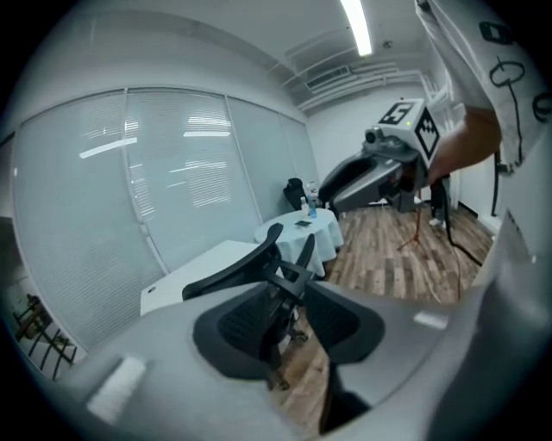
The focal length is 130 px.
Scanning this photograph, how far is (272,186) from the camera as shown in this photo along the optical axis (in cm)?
195.4

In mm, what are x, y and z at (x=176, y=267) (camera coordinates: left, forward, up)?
(885, 919, -404)

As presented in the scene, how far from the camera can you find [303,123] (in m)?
2.967

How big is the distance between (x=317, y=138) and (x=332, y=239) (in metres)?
3.187

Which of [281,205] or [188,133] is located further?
[281,205]

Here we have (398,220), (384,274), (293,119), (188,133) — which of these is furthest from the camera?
(293,119)

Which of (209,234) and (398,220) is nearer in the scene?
(209,234)

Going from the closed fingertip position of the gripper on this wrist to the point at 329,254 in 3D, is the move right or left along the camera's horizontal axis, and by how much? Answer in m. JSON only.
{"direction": "right", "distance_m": 0.448}

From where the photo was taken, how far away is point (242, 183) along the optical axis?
1532 millimetres

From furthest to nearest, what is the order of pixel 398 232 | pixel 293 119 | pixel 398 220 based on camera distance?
pixel 293 119 > pixel 398 220 > pixel 398 232

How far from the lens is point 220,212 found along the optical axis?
51.16 inches

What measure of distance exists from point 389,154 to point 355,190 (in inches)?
3.27

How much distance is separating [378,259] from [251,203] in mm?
1858

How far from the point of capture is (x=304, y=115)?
3020mm

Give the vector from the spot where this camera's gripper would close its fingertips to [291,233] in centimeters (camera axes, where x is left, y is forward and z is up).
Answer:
(-9.9, 95.4, -5.5)

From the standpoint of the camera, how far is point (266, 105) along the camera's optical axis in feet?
6.244

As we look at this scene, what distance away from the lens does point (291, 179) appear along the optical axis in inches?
81.88

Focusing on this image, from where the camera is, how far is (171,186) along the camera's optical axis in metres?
0.924

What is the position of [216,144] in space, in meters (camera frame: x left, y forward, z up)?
(0.703, 1.250, 0.858)

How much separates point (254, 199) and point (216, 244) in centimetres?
74.3

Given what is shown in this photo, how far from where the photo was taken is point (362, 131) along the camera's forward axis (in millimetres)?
2525

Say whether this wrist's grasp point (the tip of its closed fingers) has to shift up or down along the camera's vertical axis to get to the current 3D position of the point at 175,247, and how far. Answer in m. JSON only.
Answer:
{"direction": "down", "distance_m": 0.178}

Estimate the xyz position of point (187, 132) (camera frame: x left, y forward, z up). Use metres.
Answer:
(0.917, 0.998, 0.892)

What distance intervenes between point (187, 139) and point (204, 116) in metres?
0.398

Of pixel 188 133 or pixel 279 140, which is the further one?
pixel 279 140

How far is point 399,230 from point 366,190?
8.765ft

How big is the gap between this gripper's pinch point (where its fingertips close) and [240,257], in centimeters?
79.0
